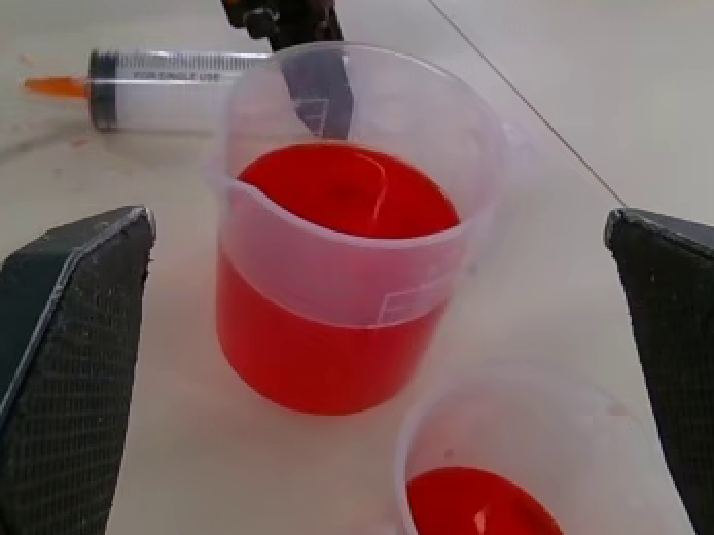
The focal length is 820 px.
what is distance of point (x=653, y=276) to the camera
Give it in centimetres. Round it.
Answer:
The depth is 9cm.
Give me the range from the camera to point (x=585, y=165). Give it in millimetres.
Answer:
Somewhere near 434mm.
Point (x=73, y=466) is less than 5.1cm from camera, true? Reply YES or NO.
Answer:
NO
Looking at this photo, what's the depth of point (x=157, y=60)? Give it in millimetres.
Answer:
About 382mm.
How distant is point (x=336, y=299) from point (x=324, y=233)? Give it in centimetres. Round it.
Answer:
They're about 3cm apart.
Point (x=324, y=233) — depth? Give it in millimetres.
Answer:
Around 229mm.
